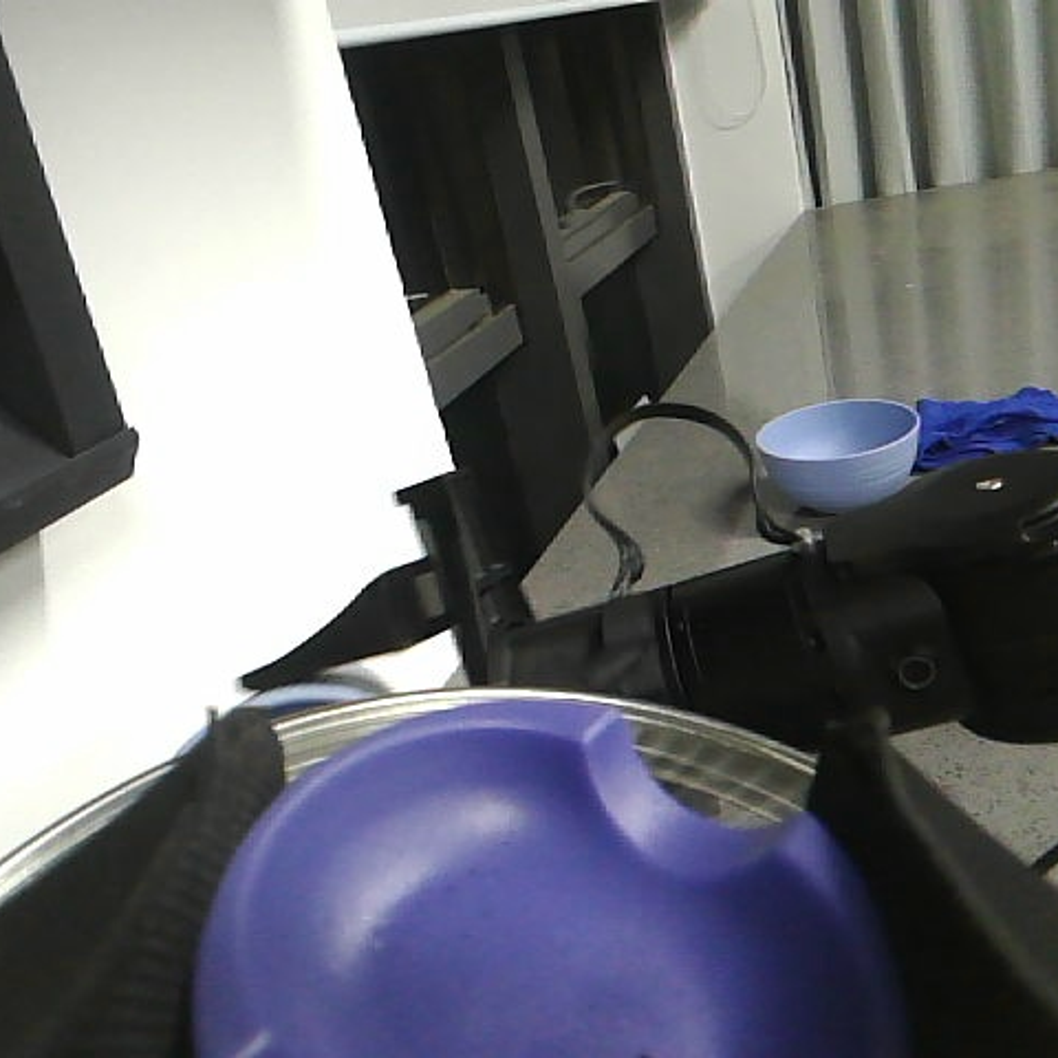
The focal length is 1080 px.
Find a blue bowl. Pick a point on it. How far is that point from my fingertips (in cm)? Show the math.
Where the fingertips would meet: at (550, 793), depth ~ 11.6 cm
Blue bowl: at (845, 461), depth ~ 92.4 cm
Forward = object depth - fingertip depth = 92.4 - 11.6 = 80.8 cm
Right of the fingertips ~ 24.7 cm
Down from the fingertips ~ -5.2 cm
Straight-line distance = sqrt(forward**2 + right**2 + down**2) = sqrt(80.8**2 + 24.7**2 + (-5.2)**2) = 84.7 cm
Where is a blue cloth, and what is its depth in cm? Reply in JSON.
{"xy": [1034, 417], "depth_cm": 102.3}
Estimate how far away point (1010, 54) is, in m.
2.191
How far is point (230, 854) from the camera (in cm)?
8.9
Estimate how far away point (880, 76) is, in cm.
229.9
